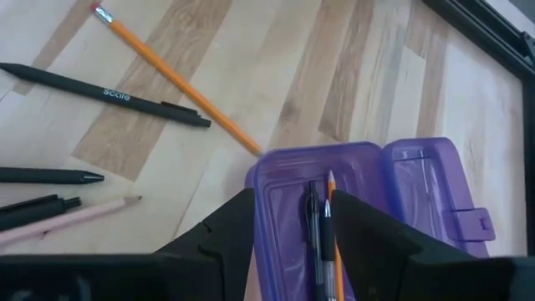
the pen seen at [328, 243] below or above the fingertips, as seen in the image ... Below
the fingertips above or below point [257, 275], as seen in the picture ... Above
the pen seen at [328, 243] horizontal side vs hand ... Right
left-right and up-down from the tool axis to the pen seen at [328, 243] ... Right: 1.7 inches; down: 4.2 inches
